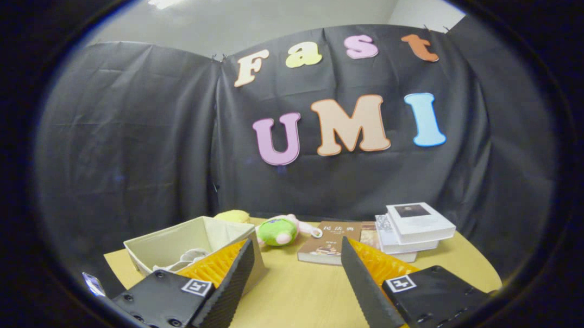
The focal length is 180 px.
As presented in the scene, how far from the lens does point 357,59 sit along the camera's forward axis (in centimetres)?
80.3

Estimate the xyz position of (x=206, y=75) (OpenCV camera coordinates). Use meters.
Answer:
(-0.658, -0.789, 1.087)

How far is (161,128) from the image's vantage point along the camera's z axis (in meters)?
0.819

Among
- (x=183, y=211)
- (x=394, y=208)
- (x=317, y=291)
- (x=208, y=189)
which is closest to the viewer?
(x=317, y=291)

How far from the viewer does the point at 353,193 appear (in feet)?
2.783

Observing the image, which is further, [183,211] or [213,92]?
[213,92]

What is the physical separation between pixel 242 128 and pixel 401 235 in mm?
1078

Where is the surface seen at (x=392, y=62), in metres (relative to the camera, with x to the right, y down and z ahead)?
(0.545, -0.664, 0.718)

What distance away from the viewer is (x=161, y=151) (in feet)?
2.726

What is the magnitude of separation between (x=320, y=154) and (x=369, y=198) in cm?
35.9

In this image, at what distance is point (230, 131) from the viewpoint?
113.4 centimetres

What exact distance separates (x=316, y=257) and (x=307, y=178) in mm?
567

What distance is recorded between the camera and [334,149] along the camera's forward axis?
88.5cm

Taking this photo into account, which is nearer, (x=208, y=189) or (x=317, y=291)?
(x=317, y=291)

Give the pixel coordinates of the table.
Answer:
(300, 308)

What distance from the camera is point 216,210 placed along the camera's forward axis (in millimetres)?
1158

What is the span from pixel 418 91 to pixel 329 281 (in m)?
1.011

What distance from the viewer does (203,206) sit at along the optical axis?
3.438 feet
